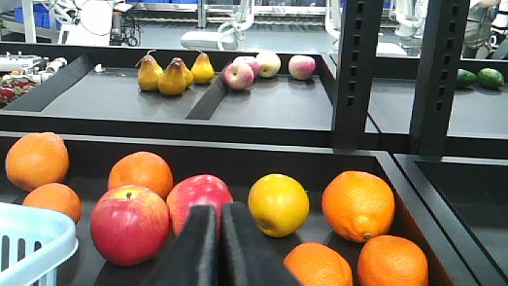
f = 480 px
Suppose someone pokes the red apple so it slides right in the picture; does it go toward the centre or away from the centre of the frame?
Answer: toward the centre
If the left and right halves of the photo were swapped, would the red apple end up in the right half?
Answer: yes
